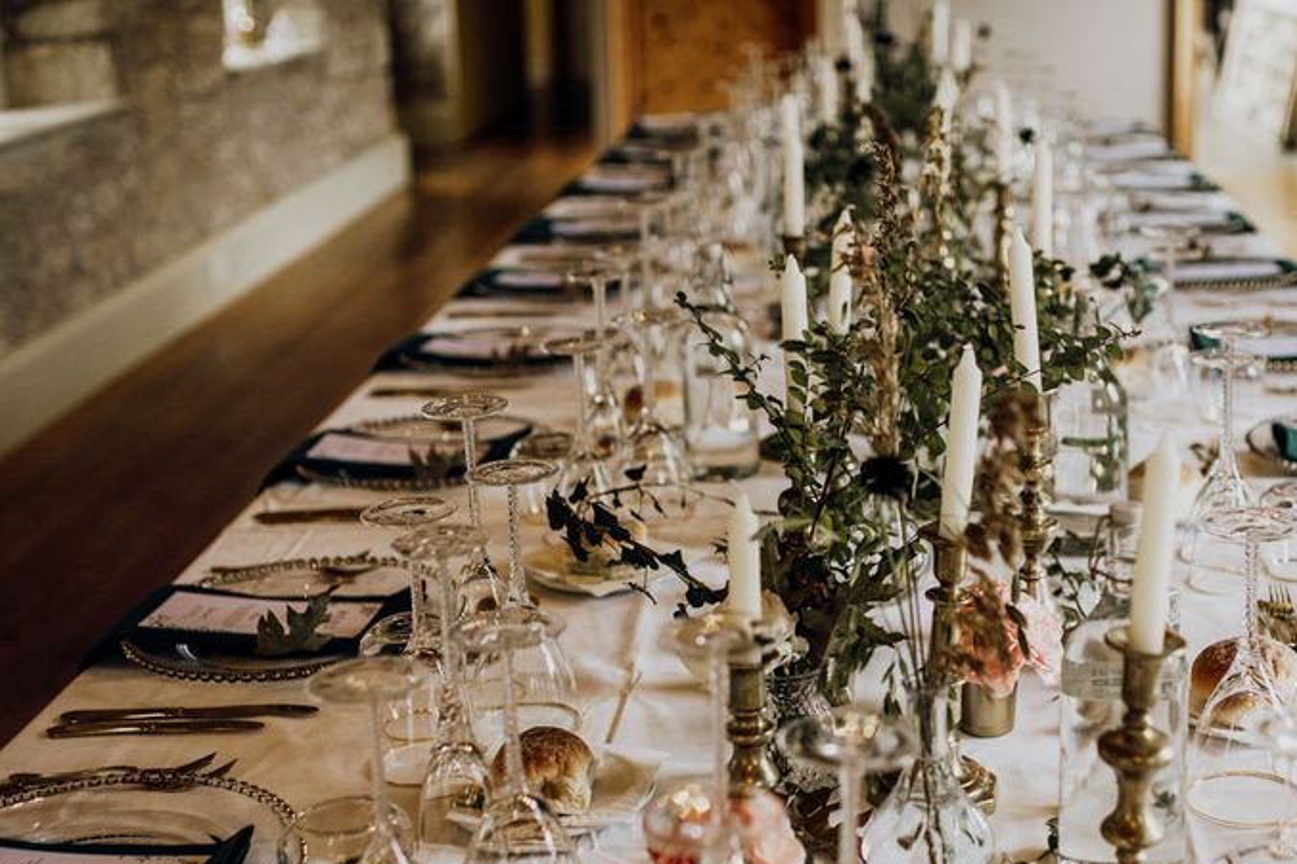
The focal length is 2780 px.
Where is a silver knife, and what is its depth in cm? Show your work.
Location: (184, 711)
Opposite edges: (56, 719), (317, 709)
Apparent span = √((317 - 56)² + (719 - 709)²) = 261 px
Physical span ≈ 17.1 cm
Depth = focal length · physical span / apparent span = 2780 · 17.1 / 261 = 182.1 cm
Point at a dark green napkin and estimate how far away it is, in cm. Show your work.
Location: (234, 640)
Opposite edges: (92, 652), (407, 606)
Apparent span = √((407 - 92)² + (652 - 606)²) = 318 px
Physical span ≈ 22.0 cm
Depth = focal length · physical span / apparent span = 2780 · 22.0 / 318 = 192.3 cm
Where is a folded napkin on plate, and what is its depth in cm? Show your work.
Location: (238, 621)
Opposite edges: (89, 656), (407, 606)
Apparent span = √((407 - 89)² + (656 - 606)²) = 322 px
Physical span ≈ 22.8 cm
Depth = focal length · physical span / apparent span = 2780 · 22.8 / 322 = 196.8 cm
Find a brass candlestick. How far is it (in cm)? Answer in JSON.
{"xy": [1131, 832], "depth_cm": 146.9}
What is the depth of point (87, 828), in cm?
168.0
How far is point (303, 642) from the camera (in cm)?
190.6
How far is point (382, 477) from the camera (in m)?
2.35
